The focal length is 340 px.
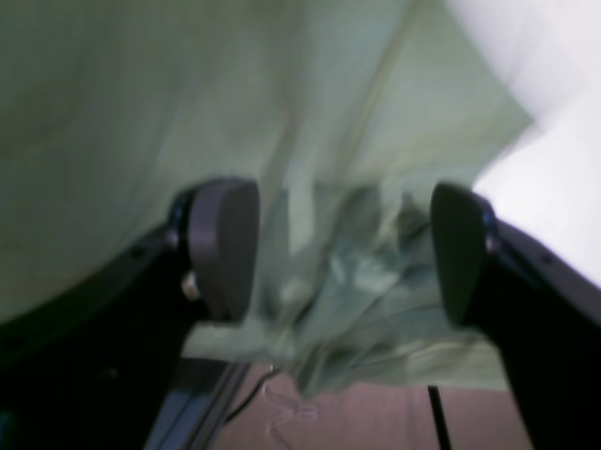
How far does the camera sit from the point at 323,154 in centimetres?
20.8

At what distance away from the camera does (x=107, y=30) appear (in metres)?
0.223

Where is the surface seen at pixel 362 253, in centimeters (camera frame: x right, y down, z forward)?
(4.0, 1.8, 21.5)

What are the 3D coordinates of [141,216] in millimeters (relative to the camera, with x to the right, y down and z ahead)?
(-115, -6, 267)

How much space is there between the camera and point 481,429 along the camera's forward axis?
1.104 meters

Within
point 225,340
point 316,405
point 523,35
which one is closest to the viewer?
point 523,35

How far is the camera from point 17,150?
0.264m

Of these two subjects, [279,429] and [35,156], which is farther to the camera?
[279,429]

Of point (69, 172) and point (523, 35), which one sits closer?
point (523, 35)

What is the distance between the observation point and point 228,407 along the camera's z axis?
1.211ft

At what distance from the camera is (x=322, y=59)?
0.638 ft

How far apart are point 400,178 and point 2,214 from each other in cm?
29.6

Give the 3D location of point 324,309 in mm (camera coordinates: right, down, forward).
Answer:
(17, 57, 229)

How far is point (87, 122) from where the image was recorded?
0.247m

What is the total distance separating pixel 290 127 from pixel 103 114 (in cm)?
12.7

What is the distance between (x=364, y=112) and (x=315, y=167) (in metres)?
0.044

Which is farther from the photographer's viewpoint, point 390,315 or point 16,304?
point 16,304

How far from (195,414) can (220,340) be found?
0.106 m

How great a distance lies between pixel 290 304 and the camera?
0.768ft

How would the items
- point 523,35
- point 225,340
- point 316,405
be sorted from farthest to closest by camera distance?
point 316,405
point 225,340
point 523,35

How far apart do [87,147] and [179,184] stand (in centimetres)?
6.7

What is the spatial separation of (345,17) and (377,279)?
0.152 metres

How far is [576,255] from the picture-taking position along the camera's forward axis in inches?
8.13
